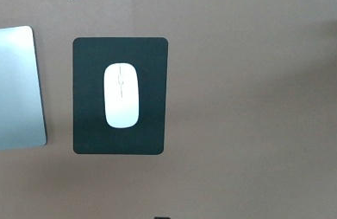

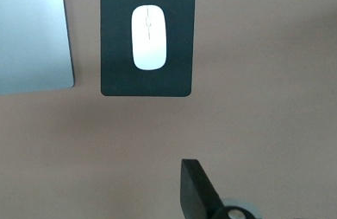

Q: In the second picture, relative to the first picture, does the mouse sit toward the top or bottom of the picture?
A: top
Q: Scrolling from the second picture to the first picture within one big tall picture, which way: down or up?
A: up
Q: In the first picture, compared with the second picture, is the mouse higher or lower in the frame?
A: lower
